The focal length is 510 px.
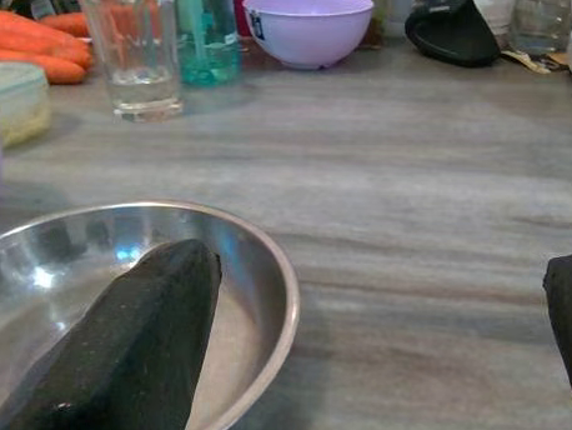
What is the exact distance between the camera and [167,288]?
0.255 feet

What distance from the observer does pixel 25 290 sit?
0.235m

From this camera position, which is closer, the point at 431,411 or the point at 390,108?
the point at 431,411

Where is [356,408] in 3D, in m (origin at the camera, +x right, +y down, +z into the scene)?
(0.026, 0.072, 0.186)

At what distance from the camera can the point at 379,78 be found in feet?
1.743

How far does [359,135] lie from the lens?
0.405 meters

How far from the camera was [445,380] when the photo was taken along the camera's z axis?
19.4 centimetres

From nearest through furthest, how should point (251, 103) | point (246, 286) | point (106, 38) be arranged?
1. point (246, 286)
2. point (106, 38)
3. point (251, 103)

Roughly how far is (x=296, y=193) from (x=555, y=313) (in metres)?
0.240

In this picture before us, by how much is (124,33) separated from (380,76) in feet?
0.838

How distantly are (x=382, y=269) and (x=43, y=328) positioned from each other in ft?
0.518

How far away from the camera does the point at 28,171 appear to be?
0.370 m

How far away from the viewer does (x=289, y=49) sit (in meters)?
0.533

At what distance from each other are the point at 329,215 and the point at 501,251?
9.9 cm

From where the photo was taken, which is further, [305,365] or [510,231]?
[510,231]

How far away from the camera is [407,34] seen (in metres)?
0.599

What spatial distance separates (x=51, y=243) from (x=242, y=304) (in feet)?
0.319

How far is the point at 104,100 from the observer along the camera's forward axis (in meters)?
0.493

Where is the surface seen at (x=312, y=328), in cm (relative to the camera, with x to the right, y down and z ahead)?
(1.2, 5.0, 22.2)

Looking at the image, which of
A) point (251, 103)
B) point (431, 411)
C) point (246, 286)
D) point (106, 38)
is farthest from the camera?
point (251, 103)

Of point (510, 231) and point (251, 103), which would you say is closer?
point (510, 231)

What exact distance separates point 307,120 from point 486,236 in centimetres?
20.5

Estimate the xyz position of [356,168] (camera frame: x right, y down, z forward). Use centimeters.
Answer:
(5.0, -3.3, 35.4)
